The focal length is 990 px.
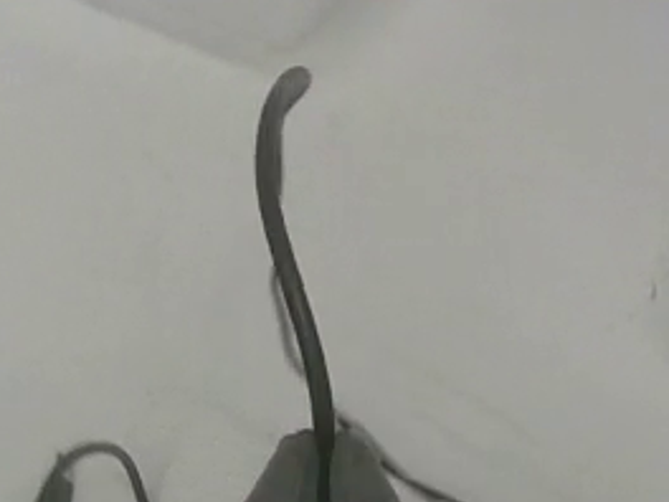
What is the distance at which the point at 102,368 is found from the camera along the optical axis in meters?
0.531

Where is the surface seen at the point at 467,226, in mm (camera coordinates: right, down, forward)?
(79, -13, 590)

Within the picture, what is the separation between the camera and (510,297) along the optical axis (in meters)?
0.564

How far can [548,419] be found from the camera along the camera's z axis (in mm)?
524

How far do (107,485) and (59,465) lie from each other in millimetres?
28

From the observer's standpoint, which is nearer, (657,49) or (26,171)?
(26,171)

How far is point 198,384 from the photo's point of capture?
0.528 m

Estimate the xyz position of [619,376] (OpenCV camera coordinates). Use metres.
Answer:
(0.156, 0.069, 0.539)

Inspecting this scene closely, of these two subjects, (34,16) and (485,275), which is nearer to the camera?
(485,275)

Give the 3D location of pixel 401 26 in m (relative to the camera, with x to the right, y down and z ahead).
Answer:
(0.045, -0.148, 0.676)

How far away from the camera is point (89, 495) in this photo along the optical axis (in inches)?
19.40

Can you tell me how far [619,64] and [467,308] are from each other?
8.58 inches

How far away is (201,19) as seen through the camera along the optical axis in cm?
65.2

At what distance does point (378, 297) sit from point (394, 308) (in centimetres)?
1.1

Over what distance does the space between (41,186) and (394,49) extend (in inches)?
9.60

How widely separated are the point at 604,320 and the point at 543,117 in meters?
0.148

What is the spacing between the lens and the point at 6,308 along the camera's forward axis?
0.550 meters

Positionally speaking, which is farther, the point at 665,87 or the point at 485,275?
the point at 665,87

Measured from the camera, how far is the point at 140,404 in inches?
20.51

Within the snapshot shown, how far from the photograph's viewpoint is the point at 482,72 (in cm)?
65.7
